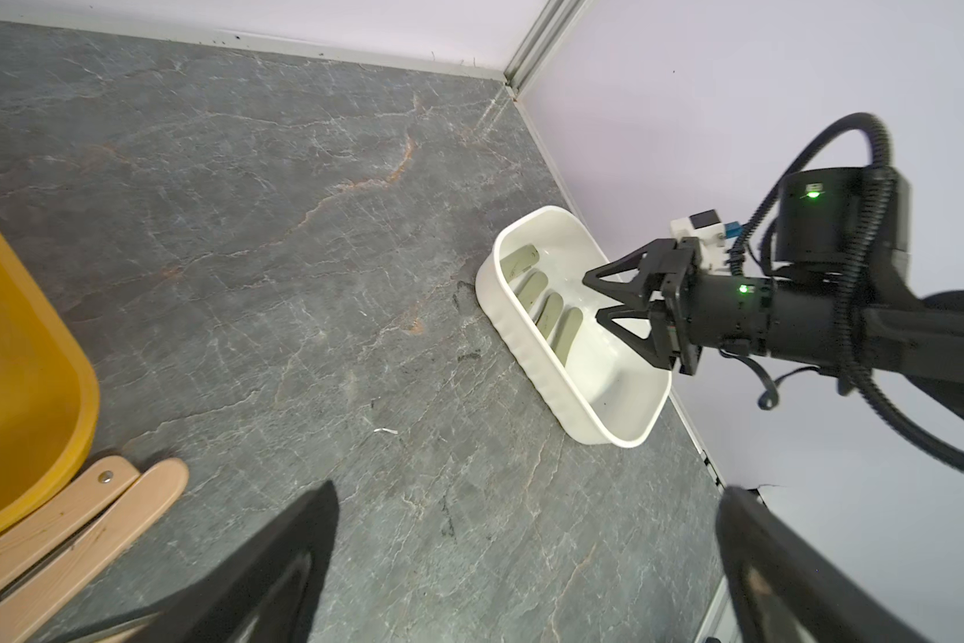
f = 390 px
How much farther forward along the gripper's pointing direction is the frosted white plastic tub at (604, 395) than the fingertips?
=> around 30.6 centimetres
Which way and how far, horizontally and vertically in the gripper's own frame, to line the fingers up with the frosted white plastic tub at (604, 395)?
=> right: 10.9 centimetres, then down: 23.2 centimetres
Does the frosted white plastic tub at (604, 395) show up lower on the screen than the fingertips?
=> no
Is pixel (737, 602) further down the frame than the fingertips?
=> yes
